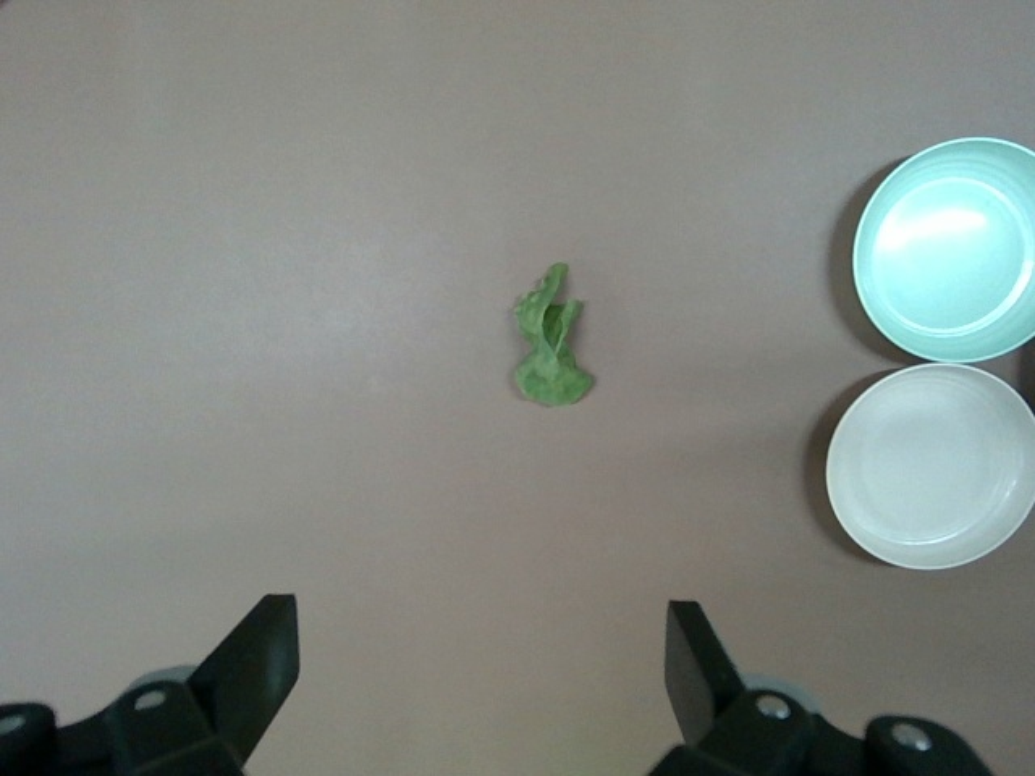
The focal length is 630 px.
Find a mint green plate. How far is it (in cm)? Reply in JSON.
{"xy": [946, 227], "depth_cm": 57.4}
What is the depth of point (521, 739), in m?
0.658
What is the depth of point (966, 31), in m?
0.560
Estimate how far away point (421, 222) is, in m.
0.599
